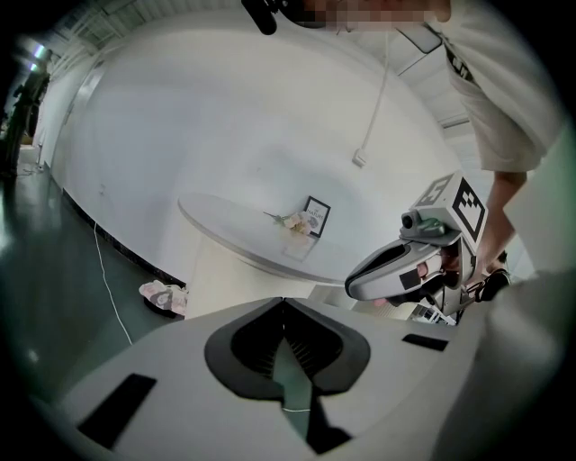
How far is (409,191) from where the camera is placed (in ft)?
2.874

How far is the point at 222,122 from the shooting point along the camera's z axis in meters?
0.632

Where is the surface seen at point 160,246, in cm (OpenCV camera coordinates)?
(-84.8, 11.4, 71.1)

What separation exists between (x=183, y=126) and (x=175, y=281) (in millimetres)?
1029

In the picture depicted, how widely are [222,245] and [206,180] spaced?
28.04 inches

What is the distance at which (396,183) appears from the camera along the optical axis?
84.5 centimetres

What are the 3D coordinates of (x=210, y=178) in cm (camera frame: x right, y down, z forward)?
(-44.0, -29.1, 69.0)

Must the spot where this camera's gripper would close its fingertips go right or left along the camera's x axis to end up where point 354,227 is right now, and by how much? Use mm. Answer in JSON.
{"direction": "right", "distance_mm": 442}

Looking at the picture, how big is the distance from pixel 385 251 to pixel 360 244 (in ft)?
2.722

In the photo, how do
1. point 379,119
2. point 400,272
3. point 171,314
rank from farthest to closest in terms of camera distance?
point 379,119, point 171,314, point 400,272

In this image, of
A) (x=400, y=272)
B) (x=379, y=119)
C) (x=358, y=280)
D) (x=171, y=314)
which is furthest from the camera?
(x=379, y=119)

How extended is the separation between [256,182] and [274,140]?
10.65 inches

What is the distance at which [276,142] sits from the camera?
27.54 inches

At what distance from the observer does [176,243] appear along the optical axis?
0.727m

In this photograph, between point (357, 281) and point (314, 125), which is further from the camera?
point (314, 125)

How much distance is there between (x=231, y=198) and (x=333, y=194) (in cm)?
60.5

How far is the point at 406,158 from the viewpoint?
32.25 inches

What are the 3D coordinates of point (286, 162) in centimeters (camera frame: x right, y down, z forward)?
(-0.3, -38.3, 72.9)

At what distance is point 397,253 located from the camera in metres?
0.149

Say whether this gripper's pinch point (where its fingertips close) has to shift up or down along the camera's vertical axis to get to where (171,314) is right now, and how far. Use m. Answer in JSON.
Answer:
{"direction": "down", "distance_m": 0.476}

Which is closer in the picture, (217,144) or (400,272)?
(400,272)

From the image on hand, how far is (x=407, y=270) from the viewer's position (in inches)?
4.07

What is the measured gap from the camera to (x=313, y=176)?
0.762 metres

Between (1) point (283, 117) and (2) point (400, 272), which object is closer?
(2) point (400, 272)

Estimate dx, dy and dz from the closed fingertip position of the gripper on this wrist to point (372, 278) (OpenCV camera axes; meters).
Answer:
(0.079, -0.003, 0.011)

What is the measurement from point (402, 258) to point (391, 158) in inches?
43.43

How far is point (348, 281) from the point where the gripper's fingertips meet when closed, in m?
0.073
